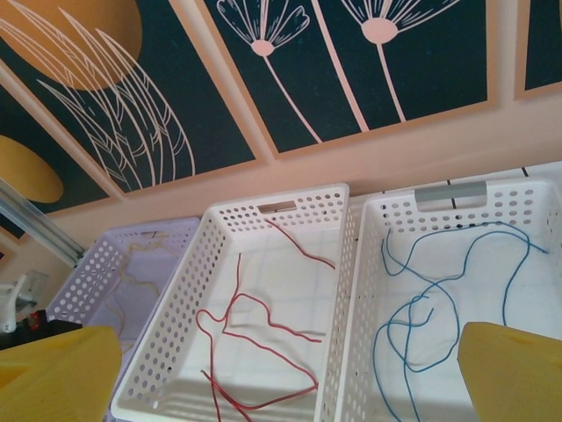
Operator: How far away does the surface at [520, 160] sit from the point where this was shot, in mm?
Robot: 511 millimeters, roughly.
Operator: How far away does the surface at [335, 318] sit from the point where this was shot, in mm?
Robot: 360 millimeters, roughly.
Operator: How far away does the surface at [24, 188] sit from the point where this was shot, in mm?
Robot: 753 millimeters, roughly.
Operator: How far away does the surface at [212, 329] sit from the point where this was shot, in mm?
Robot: 516 millimeters, roughly.
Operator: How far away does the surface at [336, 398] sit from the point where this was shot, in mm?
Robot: 327 millimeters, roughly.
